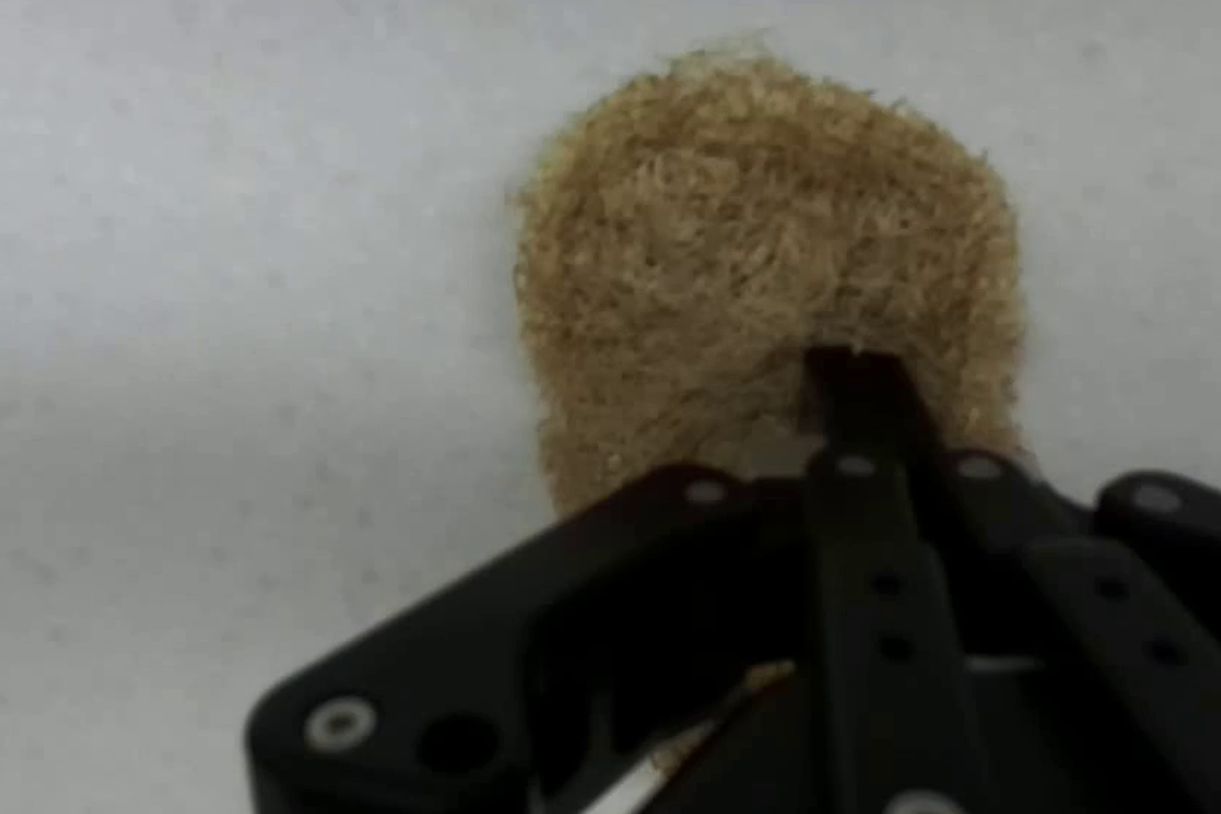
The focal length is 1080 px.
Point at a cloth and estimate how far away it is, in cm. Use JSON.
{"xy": [718, 254], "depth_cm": 16.8}
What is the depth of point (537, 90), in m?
0.171
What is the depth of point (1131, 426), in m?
0.176
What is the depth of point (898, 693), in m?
0.082
